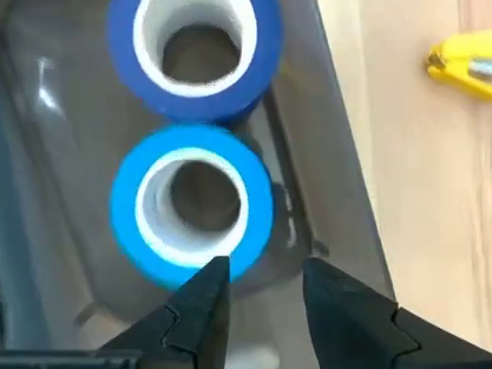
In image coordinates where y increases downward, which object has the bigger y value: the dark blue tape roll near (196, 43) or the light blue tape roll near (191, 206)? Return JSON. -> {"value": "the light blue tape roll"}
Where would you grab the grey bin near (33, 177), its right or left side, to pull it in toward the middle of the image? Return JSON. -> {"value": "right"}
